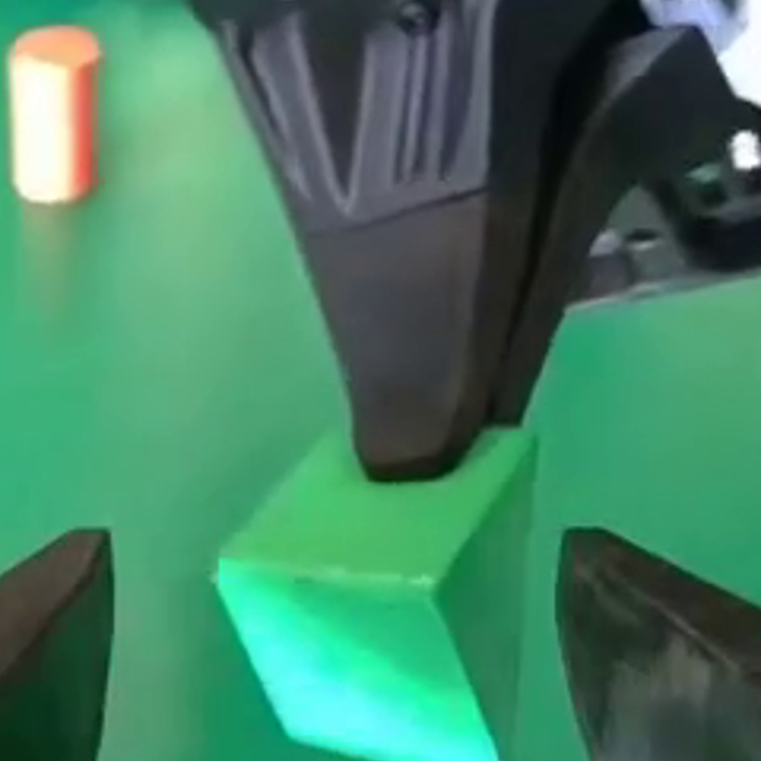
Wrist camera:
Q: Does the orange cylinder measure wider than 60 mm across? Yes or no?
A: no
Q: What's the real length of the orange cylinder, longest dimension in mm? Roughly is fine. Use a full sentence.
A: Measured end to end, the orange cylinder is approximately 67 mm.
